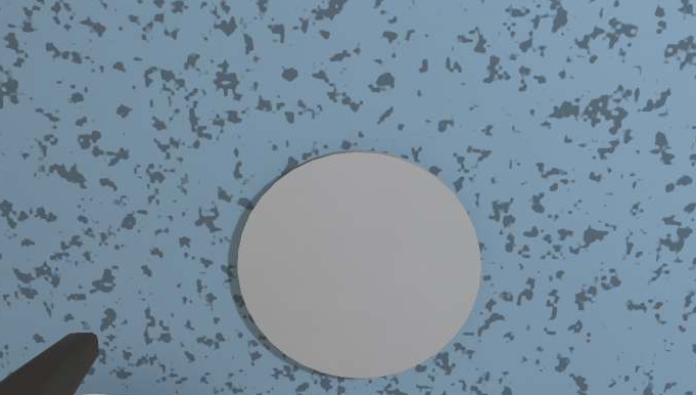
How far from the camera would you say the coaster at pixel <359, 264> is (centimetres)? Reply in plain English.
Somewhere near 27 centimetres.

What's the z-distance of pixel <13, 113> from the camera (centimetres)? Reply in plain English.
The camera is 26 centimetres from pixel <13, 113>.

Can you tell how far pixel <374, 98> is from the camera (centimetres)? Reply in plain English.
26 centimetres, roughly.

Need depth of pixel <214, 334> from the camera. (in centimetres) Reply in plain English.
It's roughly 29 centimetres from the lens.

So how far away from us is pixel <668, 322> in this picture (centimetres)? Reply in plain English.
28 centimetres from the camera.

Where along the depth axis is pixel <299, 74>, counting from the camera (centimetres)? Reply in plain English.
26 centimetres or so.

